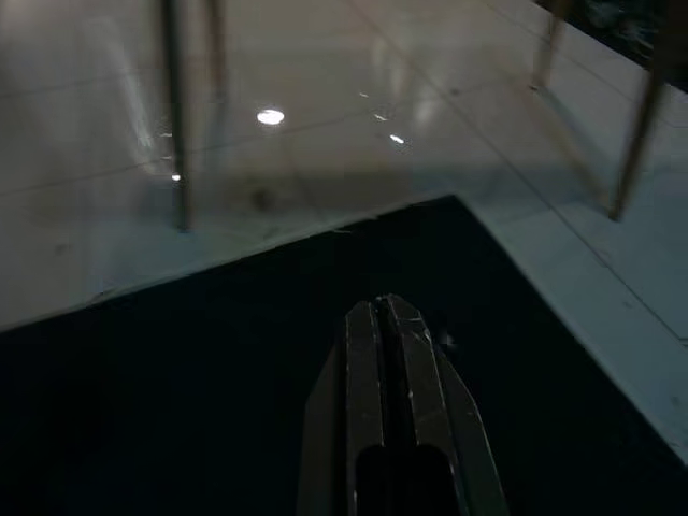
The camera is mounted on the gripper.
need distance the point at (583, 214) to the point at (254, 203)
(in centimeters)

It comes to 81.6 cm.

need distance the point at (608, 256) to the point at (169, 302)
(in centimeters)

It comes to 97.8 cm.

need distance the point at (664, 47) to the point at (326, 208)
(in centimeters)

It comes to 75.3 cm.

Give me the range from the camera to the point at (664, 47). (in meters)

Close to 0.874 m.

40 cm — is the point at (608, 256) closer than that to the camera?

no

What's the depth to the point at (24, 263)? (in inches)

I'd say 38.9 in.

